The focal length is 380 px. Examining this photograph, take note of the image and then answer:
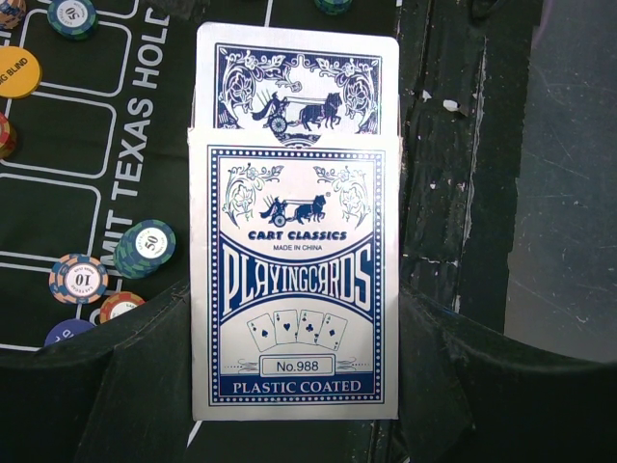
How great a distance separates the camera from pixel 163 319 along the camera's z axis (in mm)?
92

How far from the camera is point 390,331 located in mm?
115

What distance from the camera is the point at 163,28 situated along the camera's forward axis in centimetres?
36.1

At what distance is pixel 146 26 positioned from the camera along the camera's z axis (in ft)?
1.179

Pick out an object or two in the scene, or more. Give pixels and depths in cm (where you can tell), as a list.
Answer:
- blue disc (67, 331)
- yellow disc (14, 72): 33.7 cm

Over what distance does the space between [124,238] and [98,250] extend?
39 mm

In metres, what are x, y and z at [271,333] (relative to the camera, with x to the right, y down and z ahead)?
(-0.007, 0.024, 0.092)

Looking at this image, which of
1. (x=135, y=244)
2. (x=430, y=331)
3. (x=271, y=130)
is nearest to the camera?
(x=430, y=331)

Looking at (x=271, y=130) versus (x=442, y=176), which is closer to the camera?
(x=271, y=130)

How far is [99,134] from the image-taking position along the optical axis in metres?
0.346

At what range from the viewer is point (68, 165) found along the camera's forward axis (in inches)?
13.39

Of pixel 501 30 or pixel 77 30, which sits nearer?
pixel 77 30

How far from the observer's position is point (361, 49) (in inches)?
4.65

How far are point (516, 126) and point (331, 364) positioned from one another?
453 mm

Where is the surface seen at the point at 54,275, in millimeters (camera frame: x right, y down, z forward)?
(-209, 34, 315)

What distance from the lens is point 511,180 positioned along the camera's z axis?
0.401 m

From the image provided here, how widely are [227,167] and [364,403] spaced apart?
9.2 cm

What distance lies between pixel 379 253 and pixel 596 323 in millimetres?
422
